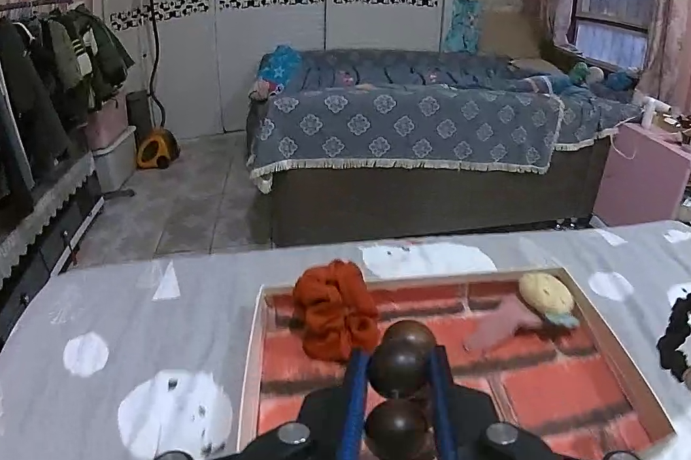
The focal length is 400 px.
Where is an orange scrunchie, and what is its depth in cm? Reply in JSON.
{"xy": [337, 308], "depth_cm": 34.6}
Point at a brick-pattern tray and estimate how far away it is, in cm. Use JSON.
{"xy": [574, 387], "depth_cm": 33.1}
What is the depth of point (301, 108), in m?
1.387
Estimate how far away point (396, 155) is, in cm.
159.0
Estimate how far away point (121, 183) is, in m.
2.357
